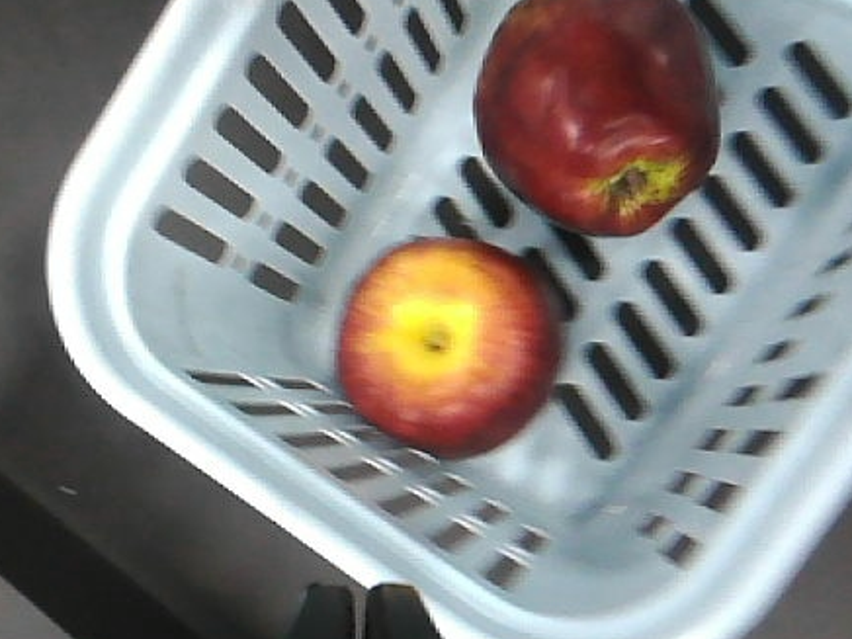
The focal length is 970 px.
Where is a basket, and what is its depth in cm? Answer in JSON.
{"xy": [759, 339], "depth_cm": 34.0}
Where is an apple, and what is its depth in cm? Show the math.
Location: (598, 122)
Opposite edges: (473, 106), (718, 106)
Span in pixels = 718 - 473 = 245 px
Real span ≈ 7.5 cm
Distance from the camera = focal length × real span / span in pixels = 970 × 7.5 / 245 = 29.7 cm
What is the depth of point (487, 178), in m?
0.373
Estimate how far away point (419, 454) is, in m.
0.340
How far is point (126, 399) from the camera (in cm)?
25.1
